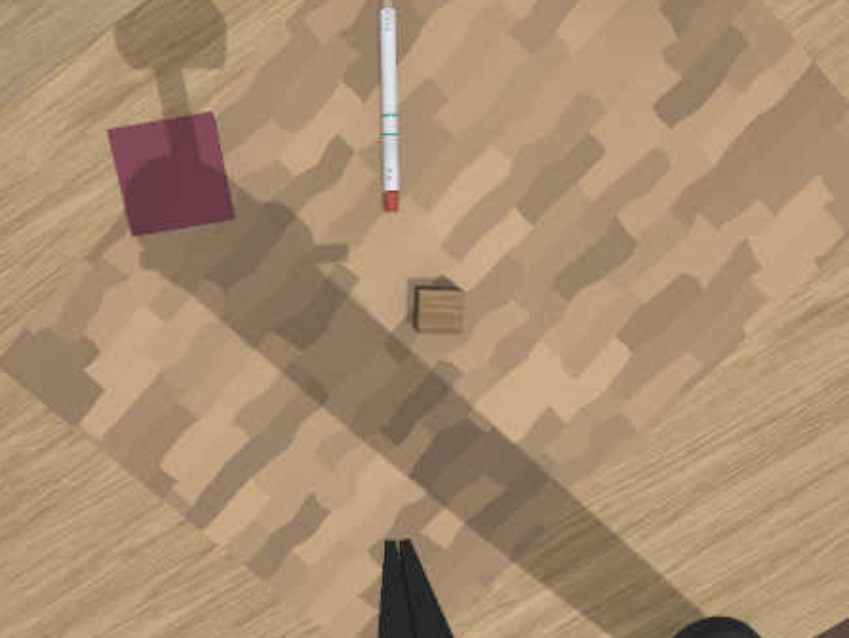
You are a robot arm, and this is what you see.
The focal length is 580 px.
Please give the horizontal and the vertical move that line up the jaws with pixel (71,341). 22.1 centimetres to the left, 0.7 centimetres up
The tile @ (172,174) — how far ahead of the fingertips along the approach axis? 26.5 centimetres
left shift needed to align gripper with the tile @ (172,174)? yes
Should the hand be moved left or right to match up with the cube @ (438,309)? right
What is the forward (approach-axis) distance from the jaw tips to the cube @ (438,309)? 23.9 centimetres
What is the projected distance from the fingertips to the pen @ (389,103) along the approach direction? 26.0 centimetres
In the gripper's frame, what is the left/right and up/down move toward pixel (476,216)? 7.8 centimetres to the right, 9.9 centimetres up
